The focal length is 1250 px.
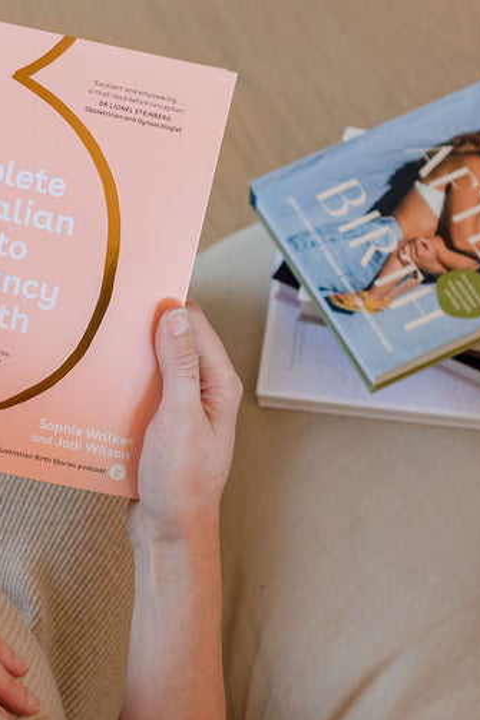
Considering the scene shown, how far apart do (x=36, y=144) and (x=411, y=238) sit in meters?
0.37

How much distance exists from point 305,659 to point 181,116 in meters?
0.46

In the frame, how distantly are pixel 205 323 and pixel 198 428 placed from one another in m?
0.08

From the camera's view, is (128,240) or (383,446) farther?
(383,446)

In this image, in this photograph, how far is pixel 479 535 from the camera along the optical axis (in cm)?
110

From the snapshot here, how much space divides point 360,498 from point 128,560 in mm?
216

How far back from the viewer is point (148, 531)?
101 cm

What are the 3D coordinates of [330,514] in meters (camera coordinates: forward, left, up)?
(1.12, -0.08, -0.14)

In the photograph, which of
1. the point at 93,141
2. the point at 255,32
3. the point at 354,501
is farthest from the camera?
the point at 255,32

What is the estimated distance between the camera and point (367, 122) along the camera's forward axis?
6.15 feet

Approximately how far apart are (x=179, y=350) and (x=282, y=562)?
0.84 feet

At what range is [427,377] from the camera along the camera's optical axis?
1.18 metres

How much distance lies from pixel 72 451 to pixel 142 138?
0.25 metres

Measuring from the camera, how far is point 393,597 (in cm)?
107

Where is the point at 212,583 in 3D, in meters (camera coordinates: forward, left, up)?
(1.00, 0.02, -0.18)

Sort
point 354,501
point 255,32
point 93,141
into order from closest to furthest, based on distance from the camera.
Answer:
point 93,141 < point 354,501 < point 255,32

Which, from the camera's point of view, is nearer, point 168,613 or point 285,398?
point 168,613

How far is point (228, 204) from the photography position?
5.98 feet

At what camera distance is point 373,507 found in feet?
3.67

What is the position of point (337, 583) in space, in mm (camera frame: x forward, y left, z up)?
(1081, -84, -193)

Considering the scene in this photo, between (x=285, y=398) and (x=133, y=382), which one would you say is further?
(x=285, y=398)

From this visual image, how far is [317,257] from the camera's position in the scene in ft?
3.76

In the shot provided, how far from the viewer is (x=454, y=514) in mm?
1114
